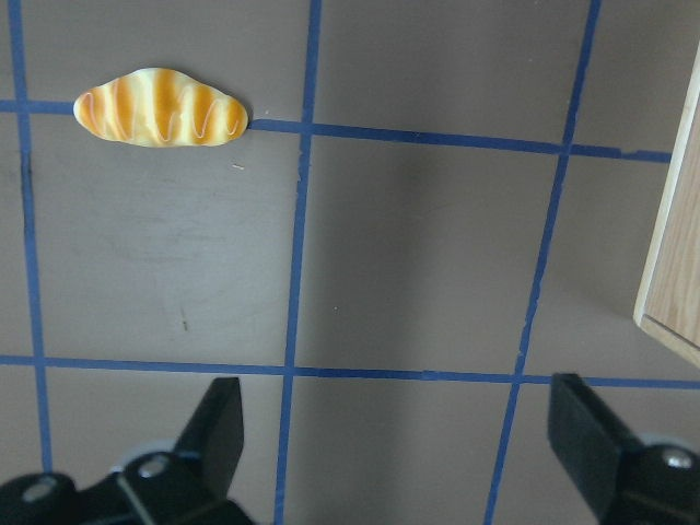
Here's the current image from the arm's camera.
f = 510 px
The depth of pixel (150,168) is 448 millimeters.
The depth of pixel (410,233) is 483 millimeters.
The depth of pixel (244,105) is 438 millimeters.
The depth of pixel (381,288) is 497 millimeters.
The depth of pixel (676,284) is 468 millimeters.
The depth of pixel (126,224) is 460 millimeters.
